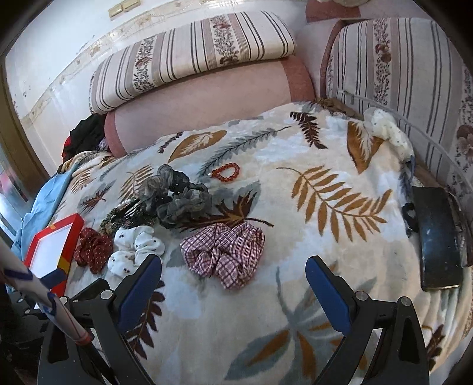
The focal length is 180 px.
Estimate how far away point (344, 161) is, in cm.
27.7
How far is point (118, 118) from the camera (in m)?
0.517
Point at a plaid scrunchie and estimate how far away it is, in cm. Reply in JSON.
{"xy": [225, 251], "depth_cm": 18.9}
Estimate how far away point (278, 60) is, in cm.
45.0
